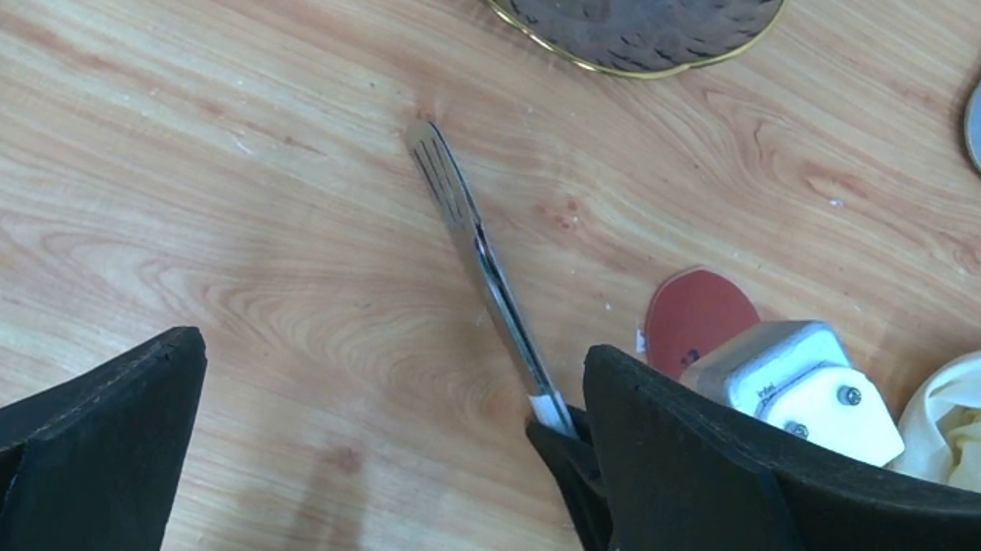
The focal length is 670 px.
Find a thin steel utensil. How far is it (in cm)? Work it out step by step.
Pixel: (430, 149)
Opposite edges: (417, 122), (563, 433)
Span in pixels = √((563 − 417)² + (433 − 122)²) = 344 px
Real span ≈ 17.2 cm
Depth = focal length × real span / span in pixels = 670 × 17.2 / 344 = 33.5 cm
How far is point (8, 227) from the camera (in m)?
0.29
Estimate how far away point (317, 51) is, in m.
0.33
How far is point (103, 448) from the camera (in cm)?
10.0
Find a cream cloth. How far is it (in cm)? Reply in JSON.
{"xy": [969, 416], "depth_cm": 36.6}
